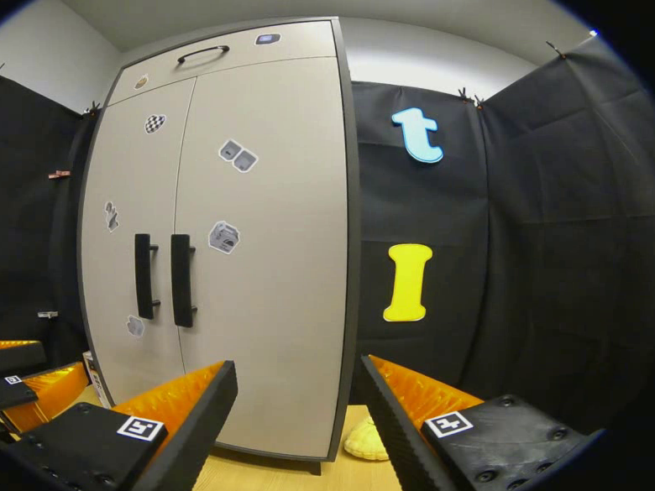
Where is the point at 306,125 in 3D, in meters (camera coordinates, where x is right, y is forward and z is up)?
(-0.026, 0.344, 0.191)

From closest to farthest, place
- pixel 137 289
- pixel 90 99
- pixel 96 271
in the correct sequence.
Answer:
pixel 137 289 < pixel 96 271 < pixel 90 99

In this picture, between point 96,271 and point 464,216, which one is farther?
point 464,216

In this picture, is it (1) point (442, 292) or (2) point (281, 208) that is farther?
(1) point (442, 292)

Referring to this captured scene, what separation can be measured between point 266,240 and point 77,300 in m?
1.178

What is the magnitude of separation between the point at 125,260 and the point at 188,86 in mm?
373

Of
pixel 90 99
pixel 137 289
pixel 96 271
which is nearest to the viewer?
pixel 137 289

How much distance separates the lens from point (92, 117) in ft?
2.767

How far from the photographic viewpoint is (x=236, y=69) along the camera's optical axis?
35.2 centimetres

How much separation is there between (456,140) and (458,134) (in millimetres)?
44

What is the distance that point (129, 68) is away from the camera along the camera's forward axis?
36.8cm

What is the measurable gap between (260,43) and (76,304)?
52.70 inches

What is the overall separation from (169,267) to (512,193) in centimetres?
112.0

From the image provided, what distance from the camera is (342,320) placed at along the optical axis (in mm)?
340

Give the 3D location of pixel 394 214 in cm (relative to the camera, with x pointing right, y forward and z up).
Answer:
(24.9, 97.1, 12.8)

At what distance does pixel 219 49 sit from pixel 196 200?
35.9cm

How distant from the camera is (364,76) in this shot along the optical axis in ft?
3.374

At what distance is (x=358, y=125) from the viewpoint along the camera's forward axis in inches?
38.21

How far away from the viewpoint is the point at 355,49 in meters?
1.047

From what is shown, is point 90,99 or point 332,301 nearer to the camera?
point 332,301

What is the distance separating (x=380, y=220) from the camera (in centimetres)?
96.9

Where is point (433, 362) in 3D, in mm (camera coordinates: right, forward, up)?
(463, 979, -551)

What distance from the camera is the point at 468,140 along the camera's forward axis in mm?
998
